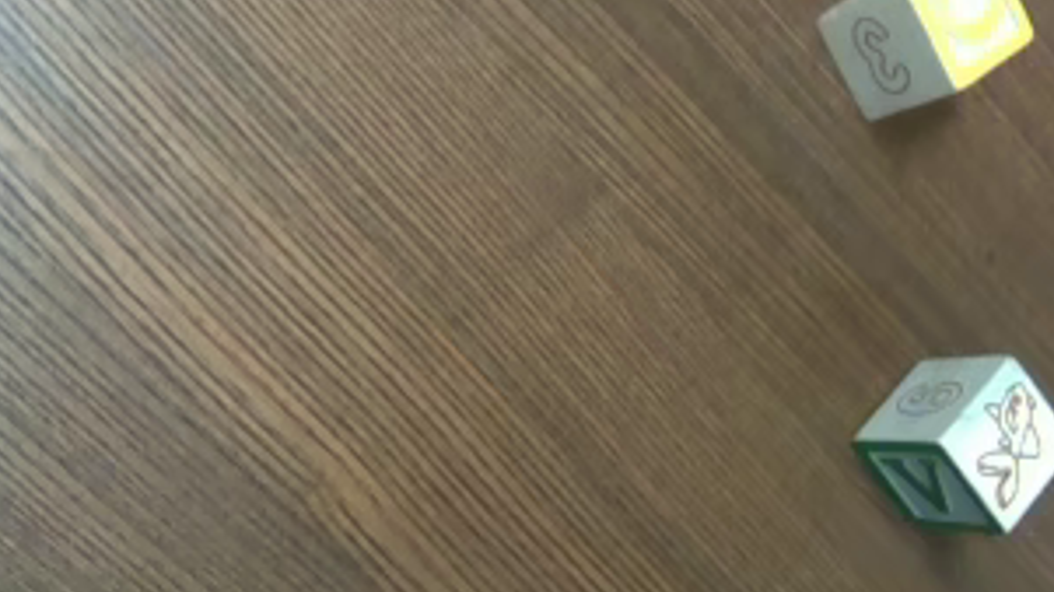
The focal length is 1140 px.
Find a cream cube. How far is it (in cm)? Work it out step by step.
Pixel: (968, 443)
Edges: (902, 510), (1031, 381)
Apparent size = √((1031 - 902)² + (510 - 381)²) = 182 px
Real size ≈ 4.3 cm
Distance from the camera = focal length × real size / apparent size = 1140 × 4.3 / 182 = 26.9 cm
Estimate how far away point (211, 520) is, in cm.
23.2
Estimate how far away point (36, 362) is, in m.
0.223
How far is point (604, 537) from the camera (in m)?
0.261
